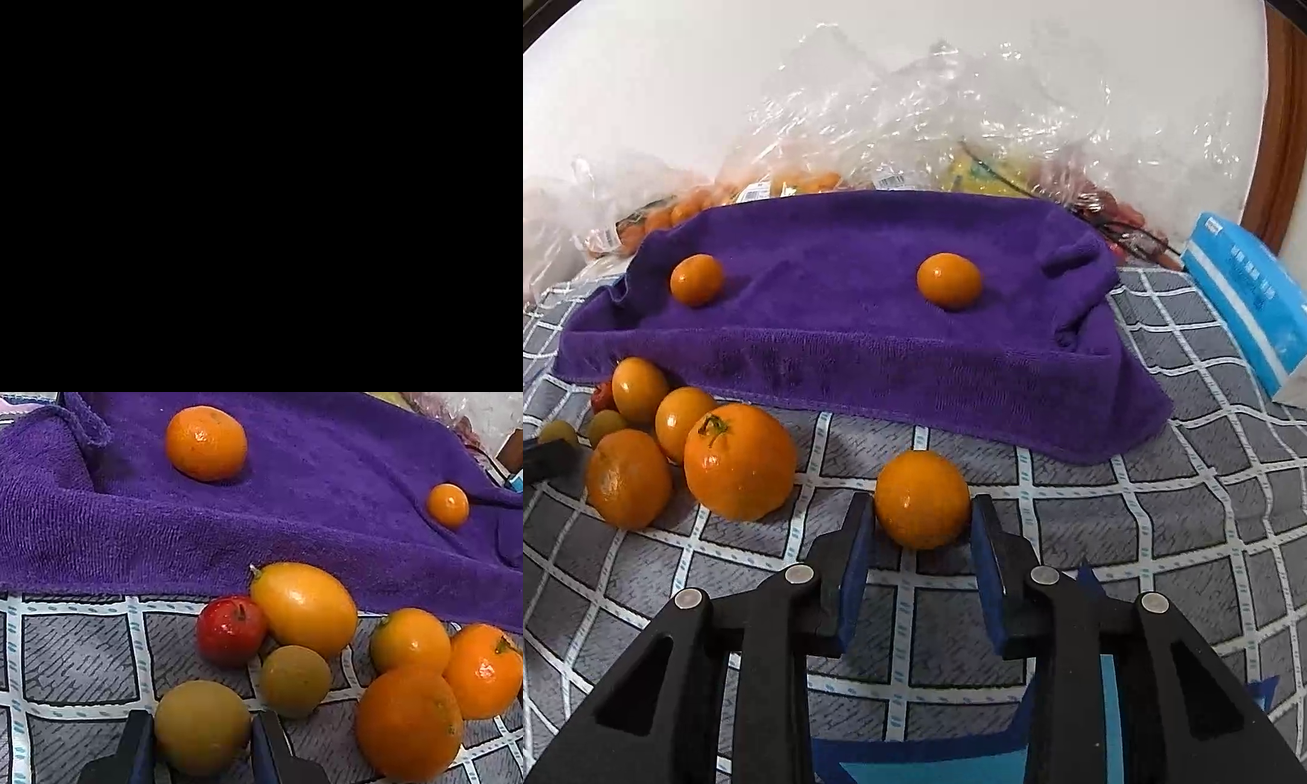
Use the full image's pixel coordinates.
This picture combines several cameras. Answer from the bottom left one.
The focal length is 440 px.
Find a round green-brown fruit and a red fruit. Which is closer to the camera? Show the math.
Round green-brown fruit: pixel (202, 748), depth ≈ 10.9 cm
Red fruit: pixel (229, 630), depth ≈ 14.2 cm
Comparison: 10.9 < 14.2
Closer to the camera: round green-brown fruit
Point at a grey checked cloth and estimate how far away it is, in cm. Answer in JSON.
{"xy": [83, 644], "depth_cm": 13.9}
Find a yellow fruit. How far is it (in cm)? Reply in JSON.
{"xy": [306, 609], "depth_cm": 14.8}
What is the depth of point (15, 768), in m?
0.103
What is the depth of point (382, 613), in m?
0.193
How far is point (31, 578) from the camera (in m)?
0.140
